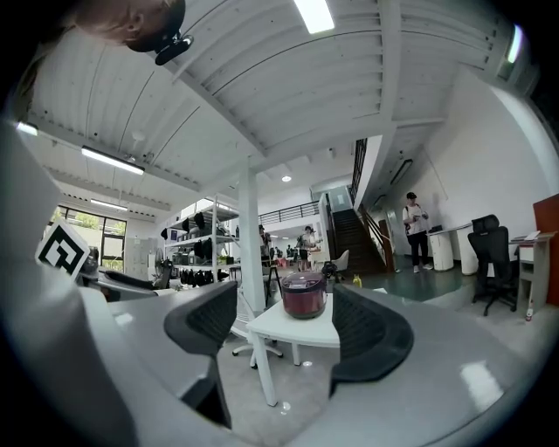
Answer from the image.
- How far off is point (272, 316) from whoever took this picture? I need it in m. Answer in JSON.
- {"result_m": 0.68}
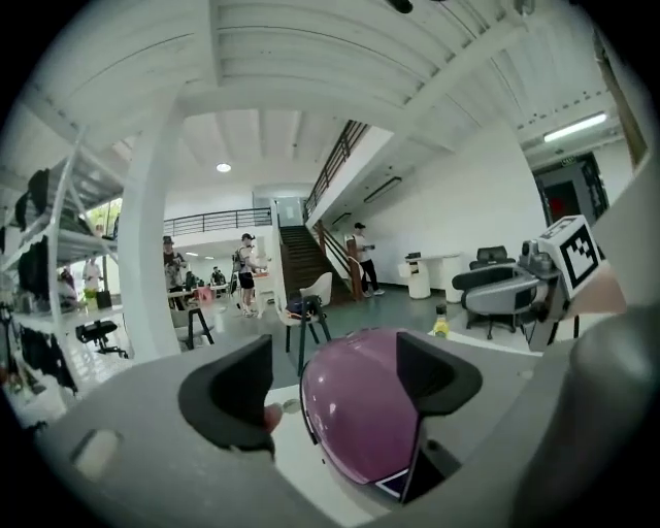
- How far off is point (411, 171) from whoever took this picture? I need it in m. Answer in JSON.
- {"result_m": 2.74}
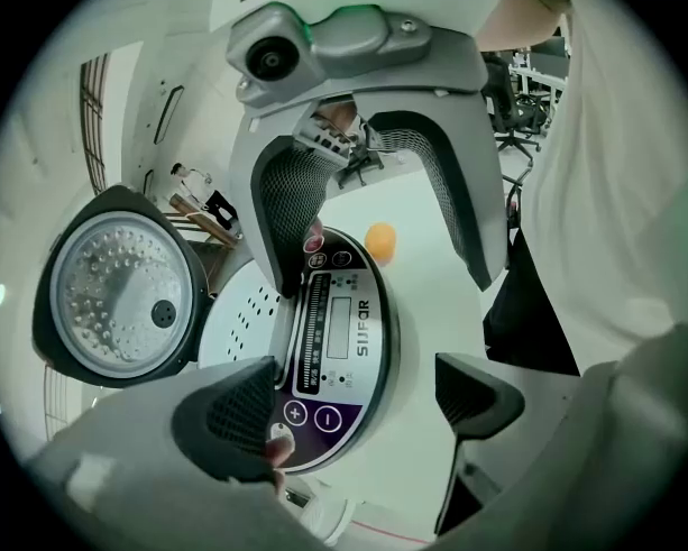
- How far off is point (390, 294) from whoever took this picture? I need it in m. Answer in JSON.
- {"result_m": 0.12}
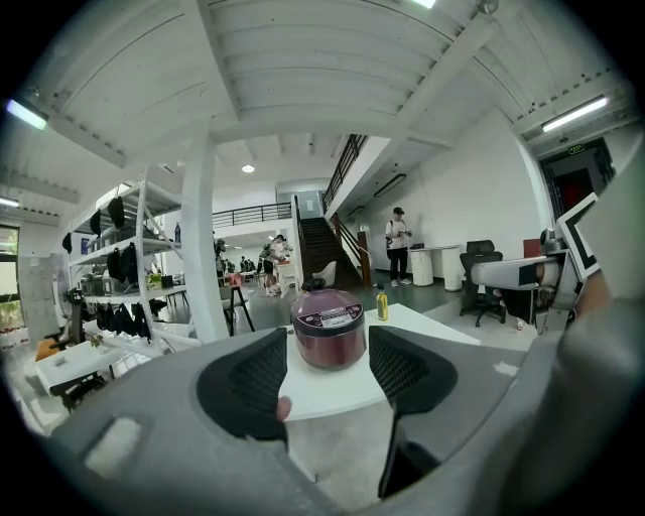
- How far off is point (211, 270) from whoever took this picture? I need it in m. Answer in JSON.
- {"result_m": 1.23}
